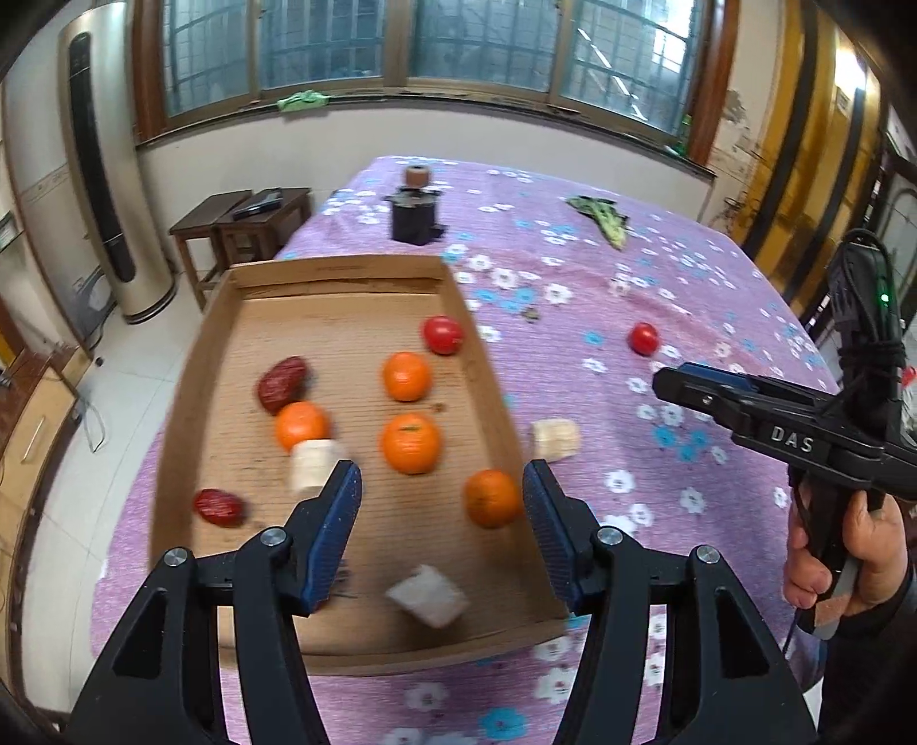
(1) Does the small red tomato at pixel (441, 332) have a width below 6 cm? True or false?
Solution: true
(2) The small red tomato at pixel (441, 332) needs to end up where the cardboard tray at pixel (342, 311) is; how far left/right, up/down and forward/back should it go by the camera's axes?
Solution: left: 9 cm / up: 2 cm / forward: 3 cm
